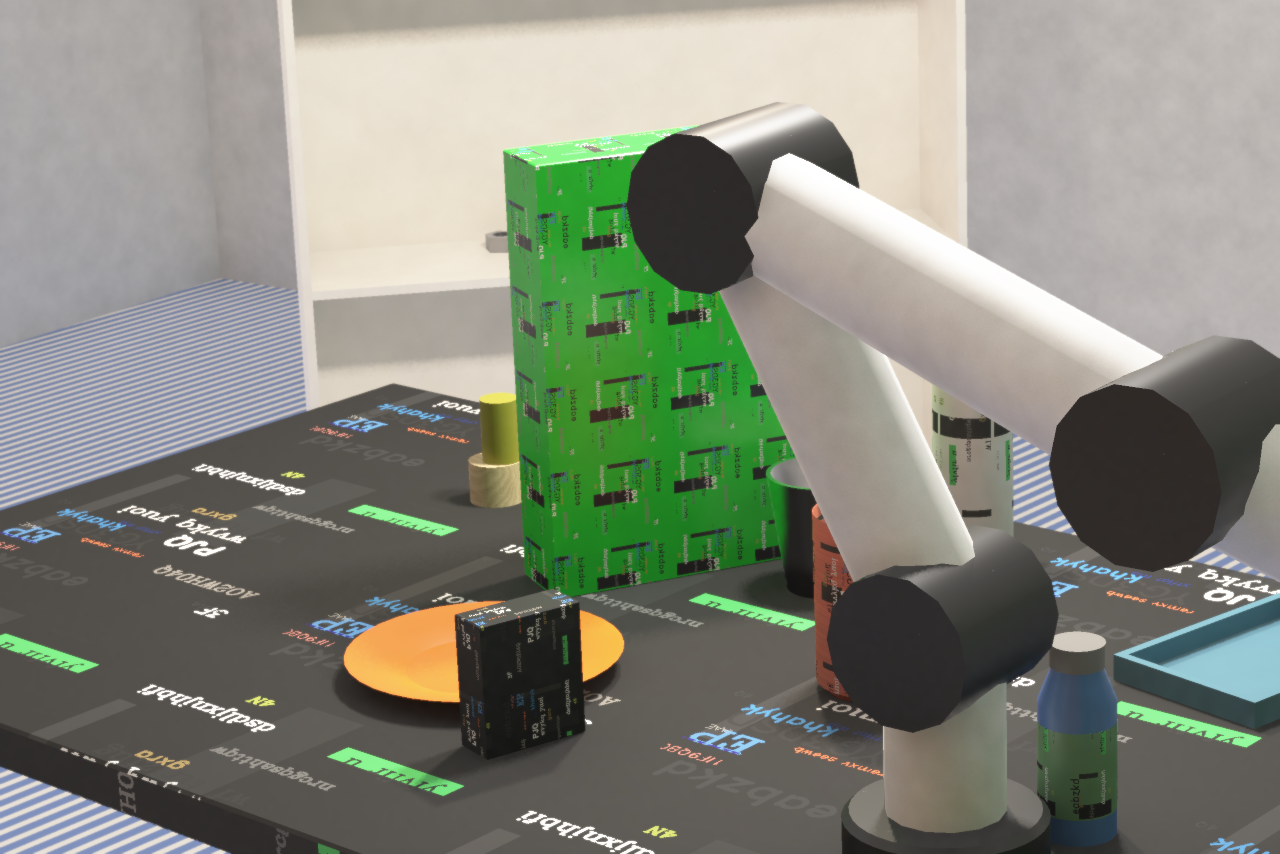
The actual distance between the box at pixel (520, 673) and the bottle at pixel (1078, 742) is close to 0.34 m.
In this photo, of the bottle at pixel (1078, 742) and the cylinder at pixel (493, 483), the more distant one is the cylinder.
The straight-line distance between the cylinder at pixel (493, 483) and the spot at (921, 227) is 0.80 m.
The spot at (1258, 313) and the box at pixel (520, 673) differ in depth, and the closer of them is the box at pixel (520, 673).
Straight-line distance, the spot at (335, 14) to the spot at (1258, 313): 1.87 m.
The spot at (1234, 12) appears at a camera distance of 4.66 m.
